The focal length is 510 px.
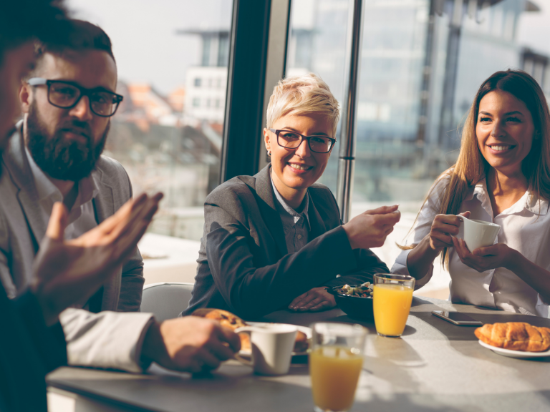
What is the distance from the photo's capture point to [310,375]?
81 centimetres

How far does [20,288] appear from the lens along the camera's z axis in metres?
1.01

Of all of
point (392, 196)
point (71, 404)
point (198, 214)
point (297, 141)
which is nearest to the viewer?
point (71, 404)

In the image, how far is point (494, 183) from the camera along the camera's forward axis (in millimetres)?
1831

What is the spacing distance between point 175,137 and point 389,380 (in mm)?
2238

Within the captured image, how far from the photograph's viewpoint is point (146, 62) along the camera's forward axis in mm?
2439

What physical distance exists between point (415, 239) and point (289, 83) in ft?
2.45

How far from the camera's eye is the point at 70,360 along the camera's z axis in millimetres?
885

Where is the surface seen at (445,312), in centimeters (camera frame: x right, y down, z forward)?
(47, 29, 140)

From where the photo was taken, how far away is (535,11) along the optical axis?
293 inches

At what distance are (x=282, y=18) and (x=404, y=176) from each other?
532cm

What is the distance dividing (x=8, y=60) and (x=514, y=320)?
4.37 feet

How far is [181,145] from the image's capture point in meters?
2.88

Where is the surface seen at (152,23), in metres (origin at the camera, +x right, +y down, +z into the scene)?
(-0.58, -0.86, 2.44)

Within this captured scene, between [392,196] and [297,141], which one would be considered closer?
[297,141]

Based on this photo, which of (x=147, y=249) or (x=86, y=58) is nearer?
(x=86, y=58)

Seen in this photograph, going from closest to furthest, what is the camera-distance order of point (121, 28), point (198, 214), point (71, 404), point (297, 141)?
point (71, 404) → point (297, 141) → point (121, 28) → point (198, 214)

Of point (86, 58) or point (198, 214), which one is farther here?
point (198, 214)

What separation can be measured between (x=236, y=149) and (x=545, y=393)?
1715mm

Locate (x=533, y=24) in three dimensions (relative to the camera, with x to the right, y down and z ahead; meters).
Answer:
(3.81, -2.67, 7.39)

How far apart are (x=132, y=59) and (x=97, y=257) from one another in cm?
190

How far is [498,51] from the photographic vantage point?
23.6 ft

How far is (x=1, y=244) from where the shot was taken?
3.28ft
